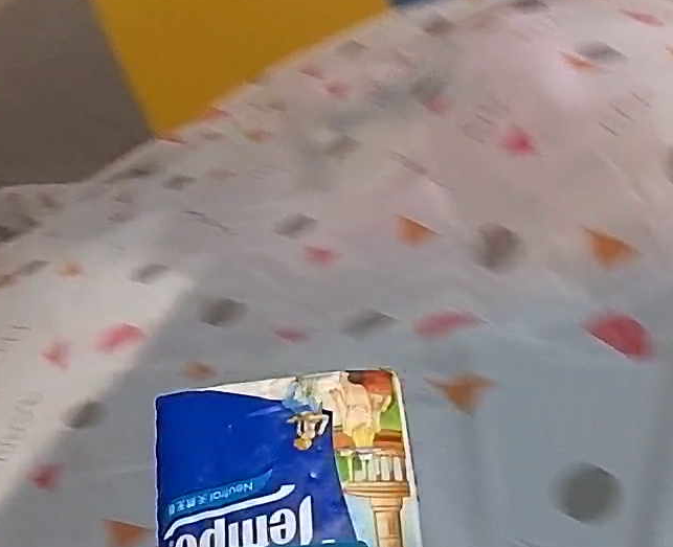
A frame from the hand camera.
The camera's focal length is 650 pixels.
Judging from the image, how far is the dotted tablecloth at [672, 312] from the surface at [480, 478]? My estimate is 0.136 m.
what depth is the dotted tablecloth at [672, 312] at Roughly 0.305 m from the viewpoint.
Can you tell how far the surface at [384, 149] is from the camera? Close to 0.589 m.
